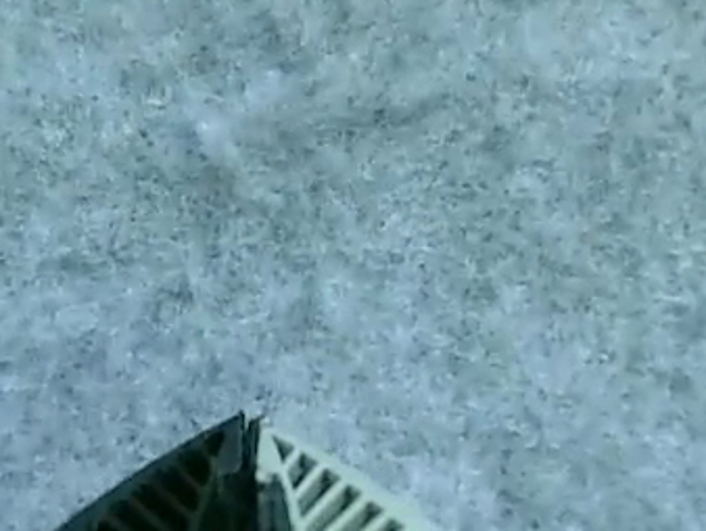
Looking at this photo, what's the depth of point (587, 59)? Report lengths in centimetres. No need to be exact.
about 15 centimetres
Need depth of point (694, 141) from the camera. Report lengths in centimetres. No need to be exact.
about 14 centimetres
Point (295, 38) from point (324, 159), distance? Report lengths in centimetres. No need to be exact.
about 2 centimetres
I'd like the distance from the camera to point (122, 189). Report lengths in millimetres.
about 136 millimetres
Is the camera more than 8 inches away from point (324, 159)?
no
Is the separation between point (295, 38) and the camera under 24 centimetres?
yes
